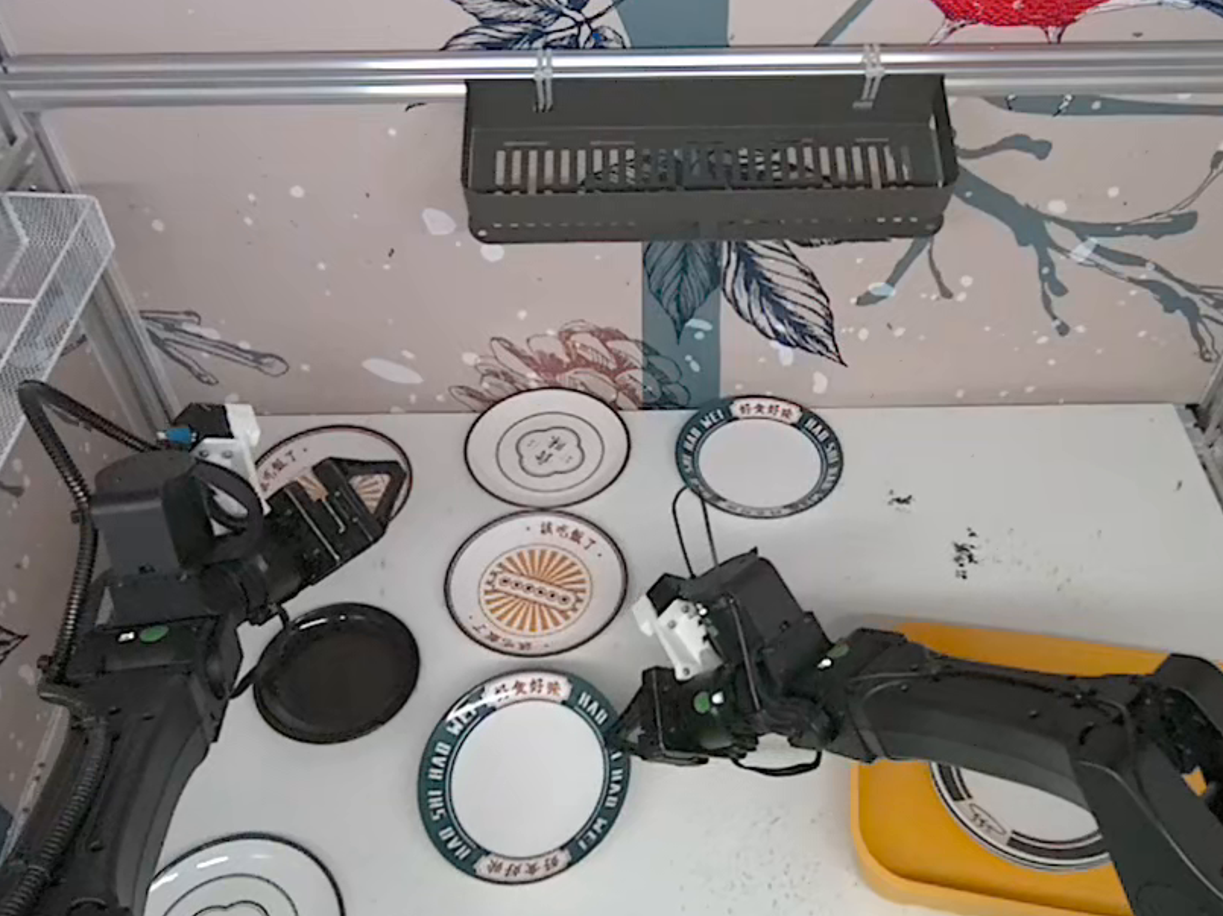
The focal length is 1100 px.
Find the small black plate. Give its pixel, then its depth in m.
(331, 676), 1.003 m
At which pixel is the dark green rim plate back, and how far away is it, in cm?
(757, 458), 118.9 cm
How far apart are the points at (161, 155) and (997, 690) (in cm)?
87.5
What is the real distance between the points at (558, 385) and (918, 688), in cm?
68.1
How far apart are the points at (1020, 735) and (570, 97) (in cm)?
64.6
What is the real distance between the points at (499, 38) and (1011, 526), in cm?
67.9
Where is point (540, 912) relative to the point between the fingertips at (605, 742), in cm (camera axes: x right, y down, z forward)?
-5.1, 13.0, -2.5
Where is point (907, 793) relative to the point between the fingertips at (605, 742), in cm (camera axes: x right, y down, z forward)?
24.7, 4.2, -0.1
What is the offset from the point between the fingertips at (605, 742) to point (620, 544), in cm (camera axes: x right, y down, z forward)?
1.0, -15.6, 20.3
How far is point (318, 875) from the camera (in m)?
0.886
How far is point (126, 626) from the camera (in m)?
0.635
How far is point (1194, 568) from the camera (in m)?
1.103
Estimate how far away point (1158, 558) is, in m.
1.103
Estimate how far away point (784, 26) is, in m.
0.947
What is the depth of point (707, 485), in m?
1.150
